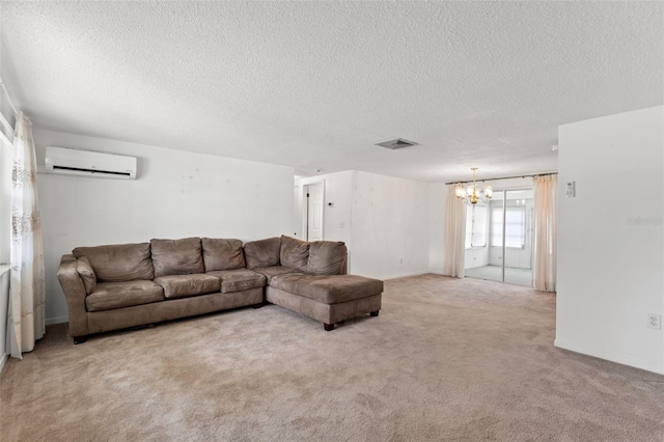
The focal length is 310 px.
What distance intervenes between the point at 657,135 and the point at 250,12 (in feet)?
10.9

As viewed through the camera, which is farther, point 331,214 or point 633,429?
point 331,214

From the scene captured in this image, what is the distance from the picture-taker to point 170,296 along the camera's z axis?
352 cm

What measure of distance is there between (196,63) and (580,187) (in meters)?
3.48

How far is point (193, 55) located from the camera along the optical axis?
1908 millimetres

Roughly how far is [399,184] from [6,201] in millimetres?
6152

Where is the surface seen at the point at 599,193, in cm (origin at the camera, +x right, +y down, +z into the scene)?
(248, -26, 287)

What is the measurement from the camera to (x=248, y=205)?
5.27m

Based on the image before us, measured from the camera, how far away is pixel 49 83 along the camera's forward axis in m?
2.34

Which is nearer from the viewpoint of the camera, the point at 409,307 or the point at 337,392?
the point at 337,392

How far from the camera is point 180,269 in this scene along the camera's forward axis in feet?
13.6

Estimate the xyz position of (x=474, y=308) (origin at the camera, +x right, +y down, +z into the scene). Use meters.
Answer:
(2.06, 1.27, 4.48)

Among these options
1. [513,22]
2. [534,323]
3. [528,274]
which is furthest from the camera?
[528,274]

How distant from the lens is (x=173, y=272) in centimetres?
410

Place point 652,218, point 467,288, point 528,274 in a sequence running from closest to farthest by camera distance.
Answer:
point 652,218, point 467,288, point 528,274

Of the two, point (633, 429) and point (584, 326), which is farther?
point (584, 326)

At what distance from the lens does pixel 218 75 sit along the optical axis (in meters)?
2.16

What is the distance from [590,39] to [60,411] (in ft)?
12.4

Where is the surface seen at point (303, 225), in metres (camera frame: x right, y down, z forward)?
(-0.67, 0.11, 7.26)

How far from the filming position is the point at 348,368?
2.55 meters

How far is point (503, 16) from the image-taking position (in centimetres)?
150

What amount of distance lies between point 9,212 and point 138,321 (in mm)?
1524

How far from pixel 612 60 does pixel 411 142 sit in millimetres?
2097
